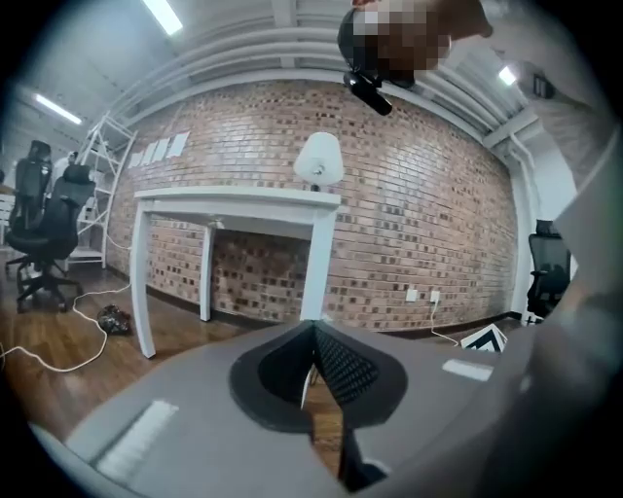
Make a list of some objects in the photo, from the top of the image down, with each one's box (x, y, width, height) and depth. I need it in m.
- white table lamp: [294, 132, 50, 60]; 0.550 m
- white wall outlet: [406, 289, 12, 13]; 0.972 m

